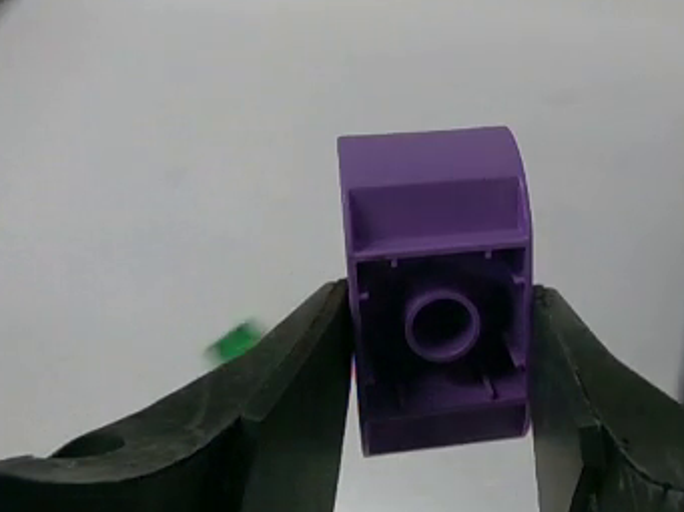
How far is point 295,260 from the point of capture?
556 millimetres

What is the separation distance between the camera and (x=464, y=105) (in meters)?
0.57

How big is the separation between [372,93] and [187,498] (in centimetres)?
56.2

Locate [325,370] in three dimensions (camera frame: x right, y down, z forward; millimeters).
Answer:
(-2, 17, 122)

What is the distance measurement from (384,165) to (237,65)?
0.57 m

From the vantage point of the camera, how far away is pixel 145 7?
757 millimetres

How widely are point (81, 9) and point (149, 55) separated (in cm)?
11.9

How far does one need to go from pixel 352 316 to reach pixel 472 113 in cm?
45.5

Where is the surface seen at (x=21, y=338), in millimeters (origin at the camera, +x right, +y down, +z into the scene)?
(-223, 57, 601)

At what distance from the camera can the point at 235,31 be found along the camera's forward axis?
0.70m

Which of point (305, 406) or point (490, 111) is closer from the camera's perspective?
point (305, 406)

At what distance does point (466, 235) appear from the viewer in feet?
0.44

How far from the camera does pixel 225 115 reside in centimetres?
64.9

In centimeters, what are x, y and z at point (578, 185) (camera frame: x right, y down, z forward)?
(15.8, -4.7, 50.8)

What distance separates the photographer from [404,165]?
13.5cm

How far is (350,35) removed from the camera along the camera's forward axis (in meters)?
0.65

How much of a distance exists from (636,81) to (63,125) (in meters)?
0.48

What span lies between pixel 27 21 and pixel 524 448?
640mm

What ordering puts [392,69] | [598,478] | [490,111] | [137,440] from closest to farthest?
[598,478] → [137,440] → [490,111] → [392,69]

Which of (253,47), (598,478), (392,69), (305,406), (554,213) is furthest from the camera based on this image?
(253,47)

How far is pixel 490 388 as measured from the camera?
0.14m

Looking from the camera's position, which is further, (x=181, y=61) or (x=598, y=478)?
(x=181, y=61)

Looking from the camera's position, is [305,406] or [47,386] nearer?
[305,406]
